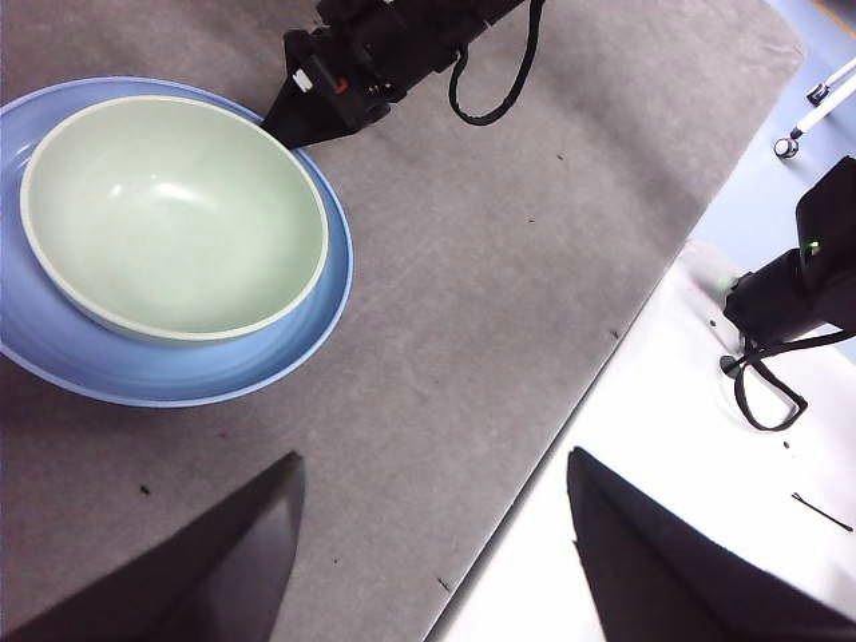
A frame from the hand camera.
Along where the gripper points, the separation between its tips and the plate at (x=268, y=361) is 175 millimetres.
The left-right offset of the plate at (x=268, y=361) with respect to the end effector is 87 millimetres to the left.
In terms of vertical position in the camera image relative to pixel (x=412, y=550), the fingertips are further up.
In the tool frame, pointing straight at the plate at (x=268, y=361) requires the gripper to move down.
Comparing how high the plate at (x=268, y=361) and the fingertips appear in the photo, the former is higher.
